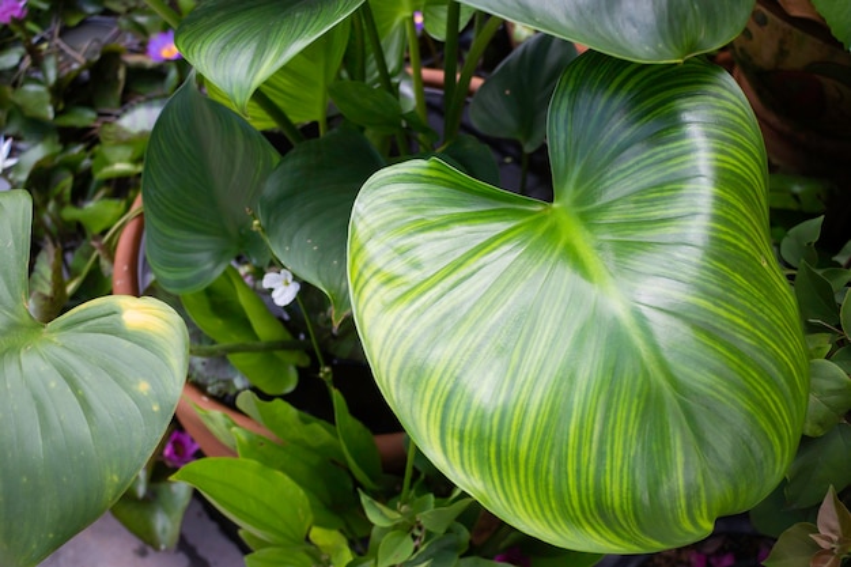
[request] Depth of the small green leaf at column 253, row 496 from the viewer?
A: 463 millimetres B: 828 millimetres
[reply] B
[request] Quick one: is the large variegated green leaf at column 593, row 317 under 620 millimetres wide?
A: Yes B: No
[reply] A
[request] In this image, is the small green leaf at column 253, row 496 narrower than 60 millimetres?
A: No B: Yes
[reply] B
